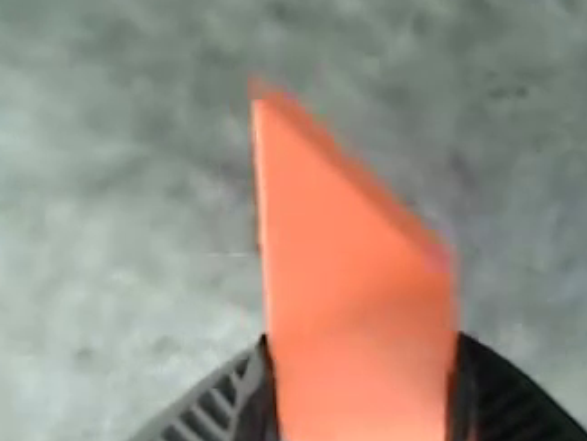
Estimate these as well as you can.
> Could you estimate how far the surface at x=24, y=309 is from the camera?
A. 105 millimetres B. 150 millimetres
B
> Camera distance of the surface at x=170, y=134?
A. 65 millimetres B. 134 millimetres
B
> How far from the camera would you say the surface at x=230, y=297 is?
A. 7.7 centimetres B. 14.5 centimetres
B
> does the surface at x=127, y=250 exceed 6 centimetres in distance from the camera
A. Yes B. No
A
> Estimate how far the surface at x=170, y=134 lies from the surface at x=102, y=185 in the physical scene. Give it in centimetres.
1.5 centimetres
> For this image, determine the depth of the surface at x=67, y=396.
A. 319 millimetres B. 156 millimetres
B
